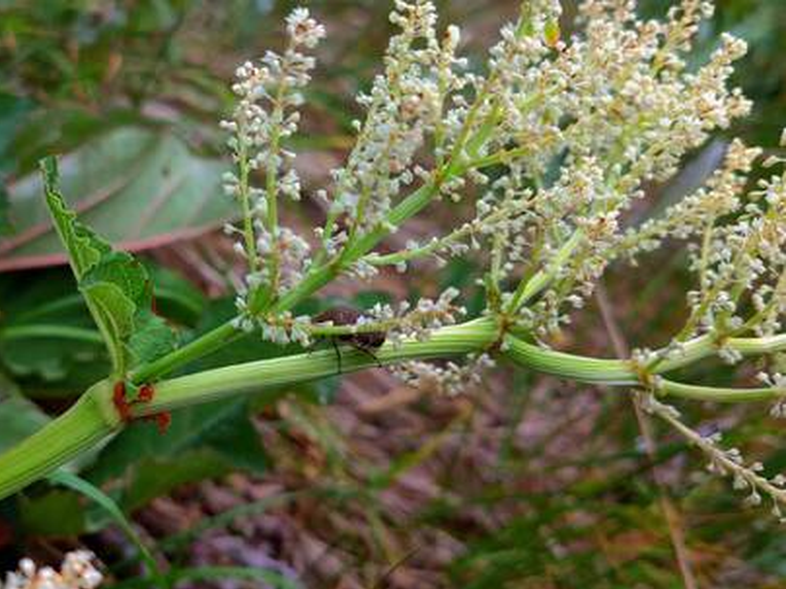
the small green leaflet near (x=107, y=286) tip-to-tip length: 38 millimeters.
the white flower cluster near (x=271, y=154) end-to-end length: 46 millimeters.
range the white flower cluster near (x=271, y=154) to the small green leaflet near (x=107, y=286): 34 millimeters.
